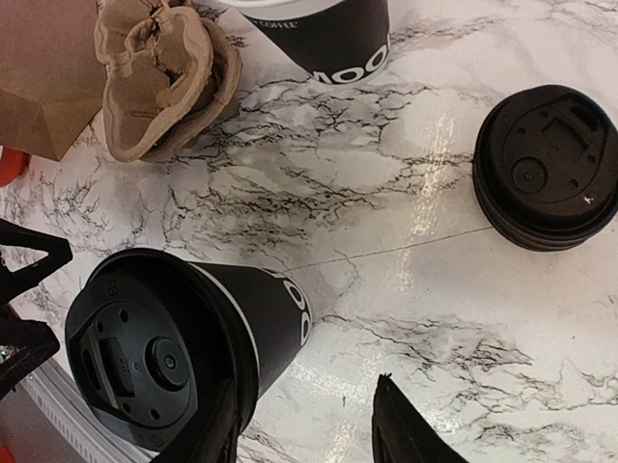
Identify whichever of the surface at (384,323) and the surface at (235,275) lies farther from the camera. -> surface at (384,323)
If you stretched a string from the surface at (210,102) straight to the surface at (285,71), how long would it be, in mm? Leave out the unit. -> 64
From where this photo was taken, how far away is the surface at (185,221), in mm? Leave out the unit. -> 249
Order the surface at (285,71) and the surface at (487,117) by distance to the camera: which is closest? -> surface at (487,117)
